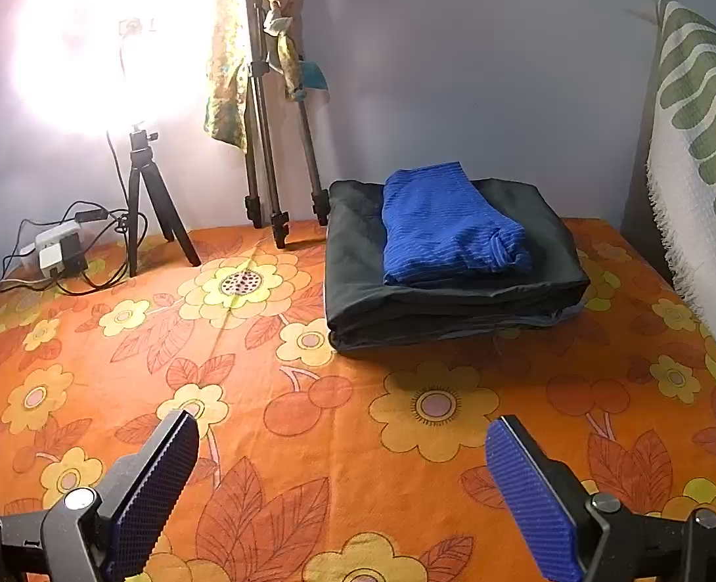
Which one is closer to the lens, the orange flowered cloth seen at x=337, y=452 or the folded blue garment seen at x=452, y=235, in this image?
the orange flowered cloth
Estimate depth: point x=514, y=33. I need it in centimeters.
46.4 cm
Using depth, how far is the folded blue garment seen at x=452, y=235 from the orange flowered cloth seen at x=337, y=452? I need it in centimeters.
21.4 cm
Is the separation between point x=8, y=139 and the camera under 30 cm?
no
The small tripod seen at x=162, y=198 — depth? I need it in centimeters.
49.4 cm
